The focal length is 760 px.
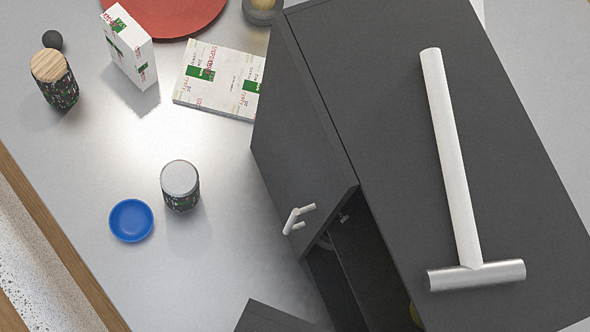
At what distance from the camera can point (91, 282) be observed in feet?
6.460

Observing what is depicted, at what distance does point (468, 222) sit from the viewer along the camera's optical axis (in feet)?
2.783

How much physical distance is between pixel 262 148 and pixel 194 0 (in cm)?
38.0

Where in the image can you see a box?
(130, 46)

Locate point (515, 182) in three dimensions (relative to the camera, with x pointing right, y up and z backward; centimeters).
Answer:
(26.0, -1.9, -89.5)

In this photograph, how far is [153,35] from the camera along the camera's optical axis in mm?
1450

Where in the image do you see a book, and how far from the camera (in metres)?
(219, 80), 1.442 metres

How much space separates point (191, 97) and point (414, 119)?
2.052 ft

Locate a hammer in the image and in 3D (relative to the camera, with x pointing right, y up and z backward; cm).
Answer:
(458, 197), at (18.4, -3.6, -85.6)

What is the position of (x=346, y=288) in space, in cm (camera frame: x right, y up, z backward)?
(9.3, -22.0, -137.0)

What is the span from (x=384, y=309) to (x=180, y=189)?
0.399 meters

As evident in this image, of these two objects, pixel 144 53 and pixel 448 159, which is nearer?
pixel 448 159

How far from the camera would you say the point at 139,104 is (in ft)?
4.694

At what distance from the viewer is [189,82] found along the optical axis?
1.434m

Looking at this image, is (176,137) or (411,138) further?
(176,137)

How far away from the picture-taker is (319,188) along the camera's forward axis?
1012 mm

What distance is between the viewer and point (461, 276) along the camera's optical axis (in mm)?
829

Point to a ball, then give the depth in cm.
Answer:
[52,39], 140.8 cm

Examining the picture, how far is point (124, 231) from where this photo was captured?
1.358 metres

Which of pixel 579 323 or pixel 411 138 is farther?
pixel 579 323

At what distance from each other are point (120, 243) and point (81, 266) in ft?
2.227
